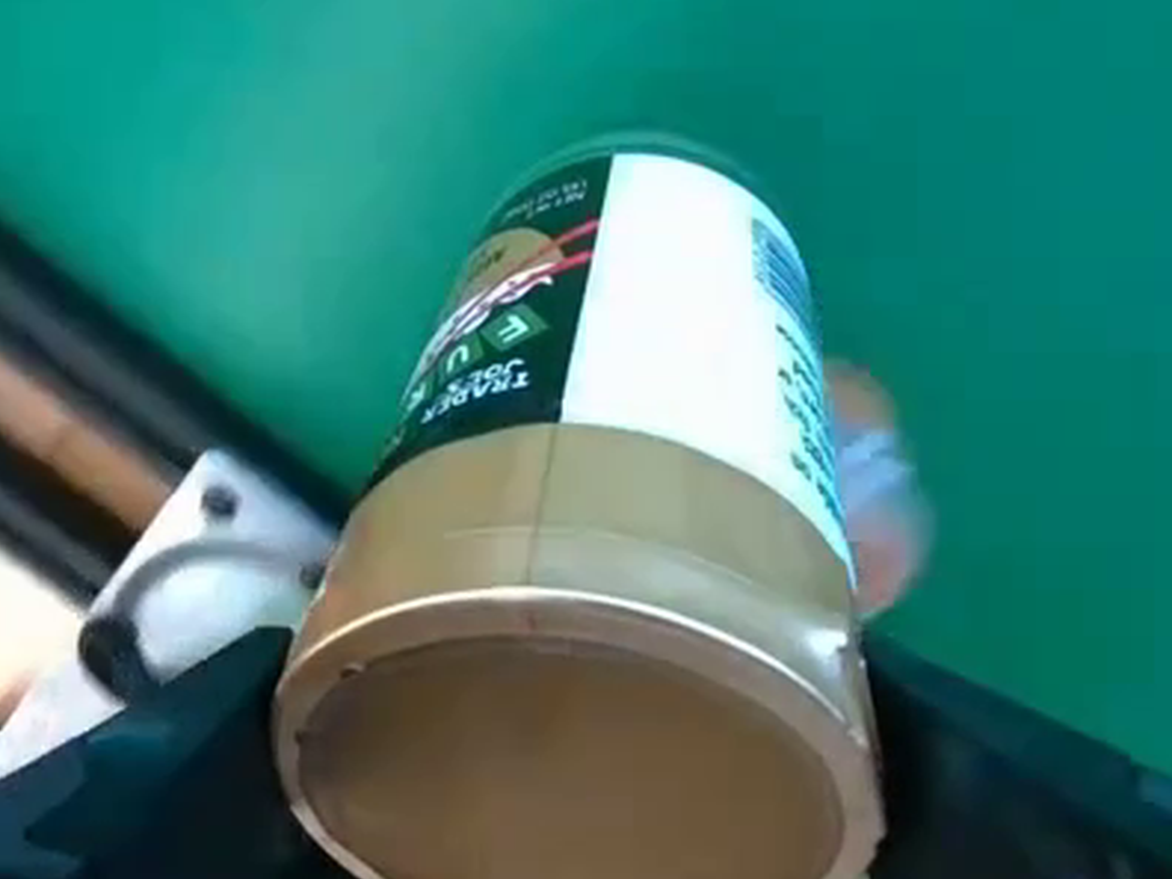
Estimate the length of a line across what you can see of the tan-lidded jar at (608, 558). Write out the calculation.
Real size ≈ 4.9 cm
Opposite edges: (322, 593), (842, 531)
Size in pixels = sqrt((842 - 322)^2 + (593 - 531)^2) = 524 px
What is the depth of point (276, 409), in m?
0.241
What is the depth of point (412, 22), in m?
0.189
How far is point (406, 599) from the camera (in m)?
0.077
